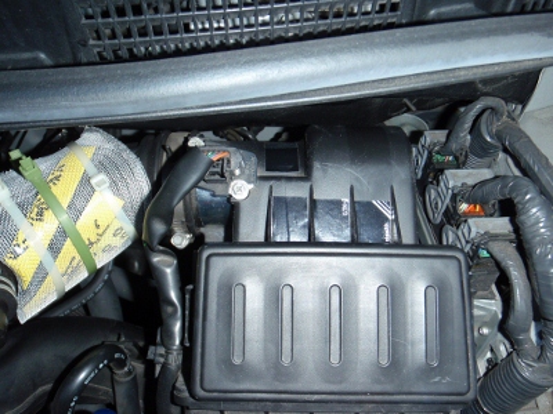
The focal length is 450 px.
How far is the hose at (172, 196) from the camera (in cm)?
39.5
